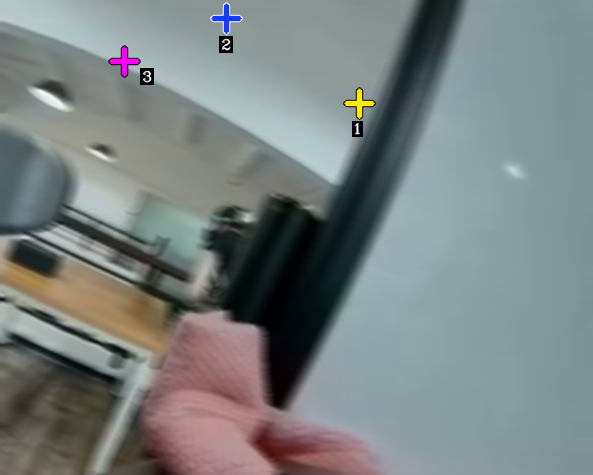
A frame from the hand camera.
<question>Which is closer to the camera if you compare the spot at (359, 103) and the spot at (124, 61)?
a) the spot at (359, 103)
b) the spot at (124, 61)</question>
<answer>b</answer>
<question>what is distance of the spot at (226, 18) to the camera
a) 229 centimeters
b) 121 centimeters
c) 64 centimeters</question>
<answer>a</answer>
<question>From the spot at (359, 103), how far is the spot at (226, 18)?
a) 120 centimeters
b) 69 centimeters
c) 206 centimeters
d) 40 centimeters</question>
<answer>a</answer>
